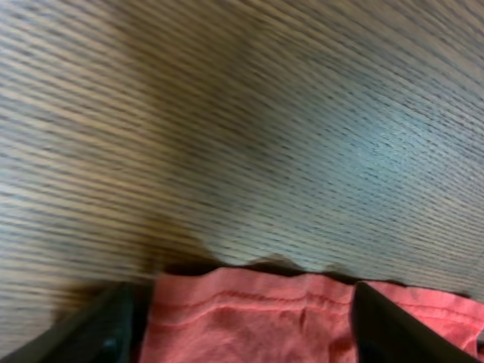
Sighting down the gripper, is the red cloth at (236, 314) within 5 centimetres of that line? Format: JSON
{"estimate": true}
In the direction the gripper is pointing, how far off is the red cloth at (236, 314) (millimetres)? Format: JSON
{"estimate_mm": 15}
